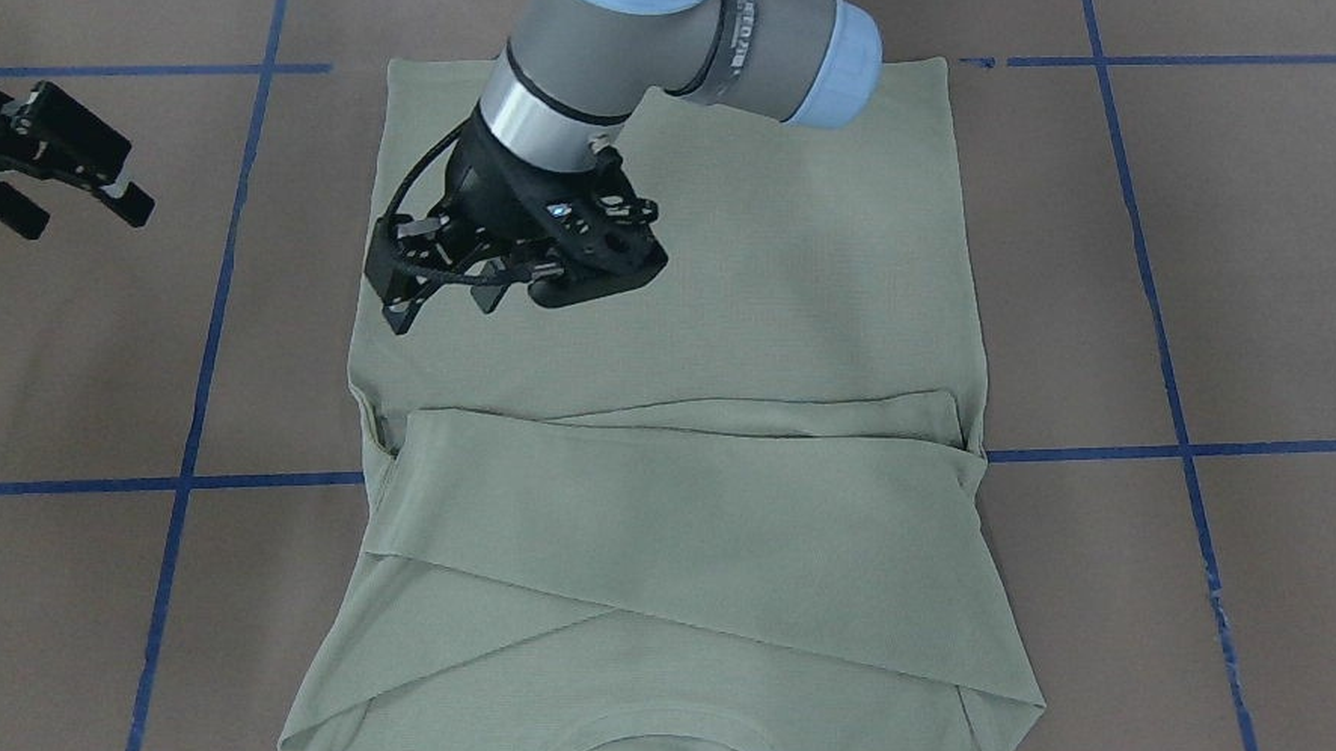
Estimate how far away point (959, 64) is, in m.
1.01
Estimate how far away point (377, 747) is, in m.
0.73
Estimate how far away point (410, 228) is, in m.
0.60
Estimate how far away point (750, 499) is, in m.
0.81
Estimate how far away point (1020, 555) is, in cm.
81.3
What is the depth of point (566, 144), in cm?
55.4
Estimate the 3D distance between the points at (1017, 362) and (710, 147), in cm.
33.7
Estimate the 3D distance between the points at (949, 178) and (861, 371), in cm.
21.2
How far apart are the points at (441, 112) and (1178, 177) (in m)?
0.69
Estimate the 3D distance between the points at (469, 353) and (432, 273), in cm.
24.0
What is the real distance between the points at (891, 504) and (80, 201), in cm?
74.5
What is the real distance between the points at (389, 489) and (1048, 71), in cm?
70.9
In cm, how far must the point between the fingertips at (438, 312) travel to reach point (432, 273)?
7.4
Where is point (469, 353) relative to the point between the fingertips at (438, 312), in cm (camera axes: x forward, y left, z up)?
16.2, 2.5, -3.1
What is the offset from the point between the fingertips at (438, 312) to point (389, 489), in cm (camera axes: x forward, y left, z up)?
9.8, 6.8, -13.4
